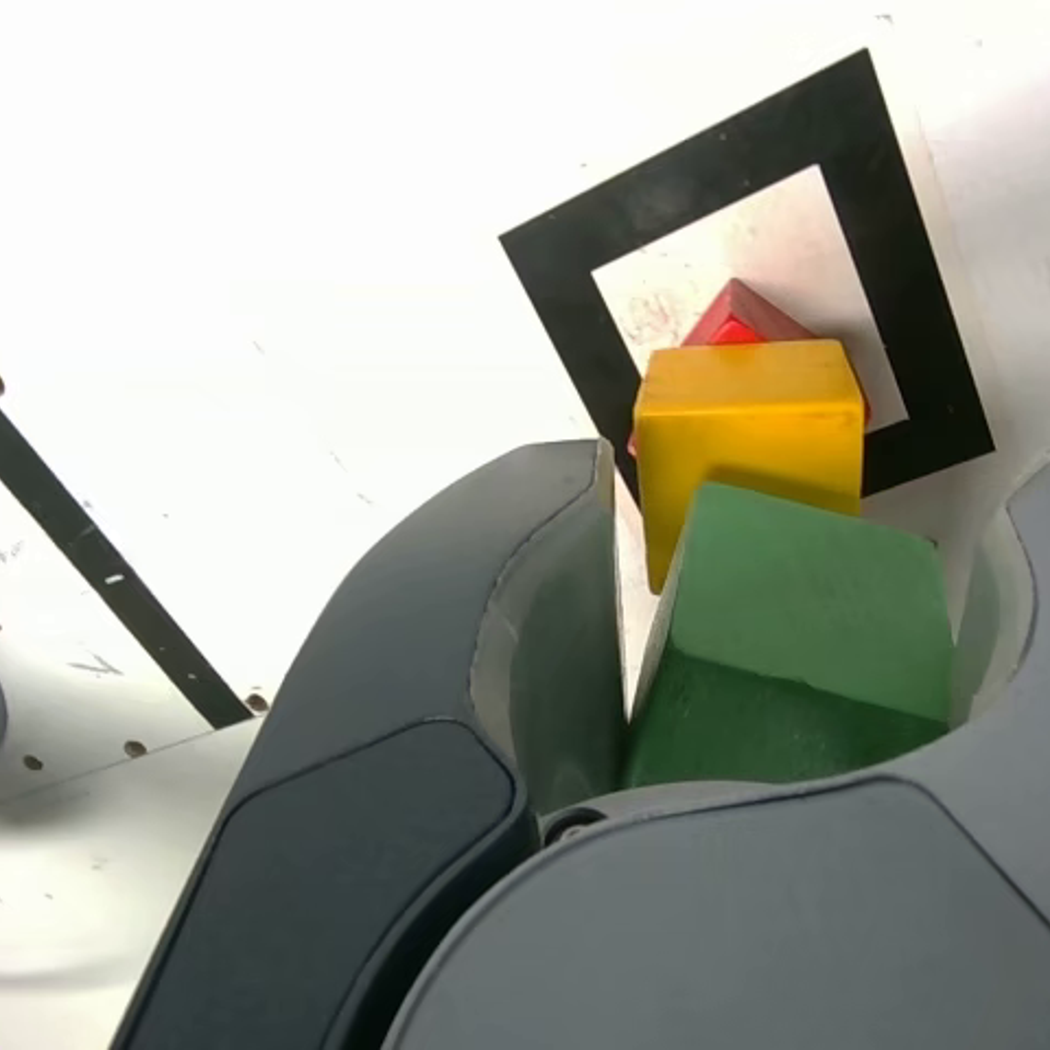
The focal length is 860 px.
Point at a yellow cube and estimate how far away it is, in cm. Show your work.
Pixel: (762, 416)
Endpoints: (640, 472), (863, 453)
Size in pixels = √((863 − 640)² + (472 − 453)²) = 224 px
Real size ≈ 3.9 cm
Distance from the camera = focal length × real size ÷ size in pixels = 860 × 3.9 ÷ 224 = 15.0 cm
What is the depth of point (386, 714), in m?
0.076
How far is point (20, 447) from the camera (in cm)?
27.1
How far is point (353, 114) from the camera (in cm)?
21.0
